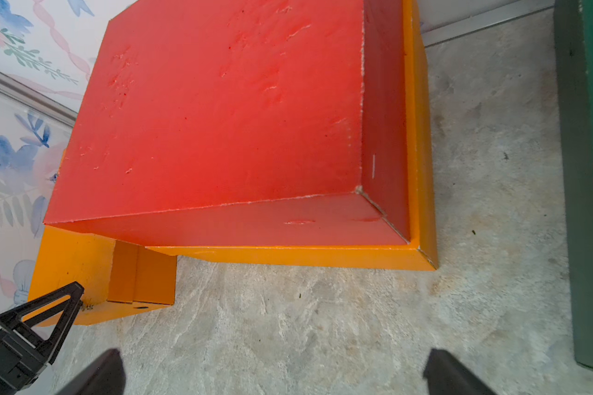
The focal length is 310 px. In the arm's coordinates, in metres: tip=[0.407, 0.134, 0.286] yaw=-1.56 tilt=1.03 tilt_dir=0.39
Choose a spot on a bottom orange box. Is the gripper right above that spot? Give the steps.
Bottom orange box: at (415, 255)
Where the gripper would land: (433, 360)
Gap right in the picture ≈ 0.015 m, after correcting for the viewing angle (in raw pixels, the point is left of the landing spot)
Gap up in the picture ≈ 0.071 m
Picture right, in the arm's axes = (cos(yaw), sin(yaw)) = (cos(-1.56), sin(-1.56)) = (0.011, -1.000)
Picture up, in the arm's axes = (-sin(yaw), cos(yaw)) = (1.000, 0.011)
Move = gap right × picture right + gap up × picture up = 0.015 × (0.011, -1.000) + 0.071 × (1.000, 0.011) = (0.071, -0.014) m
Target = tip + move = (0.407, 0.134) + (0.071, -0.014) = (0.478, 0.120) m
Length of the move = √(0.071² + (-0.014)²) = 0.072 m
Lined up (within 0.02 m)? 0.072 ≥ 0.02, so no
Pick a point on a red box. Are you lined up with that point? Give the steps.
Red box: at (239, 135)
Where the gripper would land: (433, 360)
Gap right in the picture ≈ -0.055 m
Gap up in the picture ≈ 0.120 m
Picture right, in the arm's axes = (cos(yaw), sin(yaw)) = (cos(-1.56), sin(-1.56)) = (0.011, -1.000)
Picture up, in the arm's axes = (-sin(yaw), cos(yaw)) = (1.000, 0.011)
Move = gap right × picture right + gap up × picture up = -0.055 × (0.011, -1.000) + 0.120 × (1.000, 0.011) = (0.119, 0.056) m
Target = tip + move = (0.407, 0.134) + (0.119, 0.056) = (0.526, 0.190) m
Length of the move = √(0.119² + 0.056²) = 0.132 m
Lined up (within 0.02 m)? 0.132 ≥ 0.02, so no
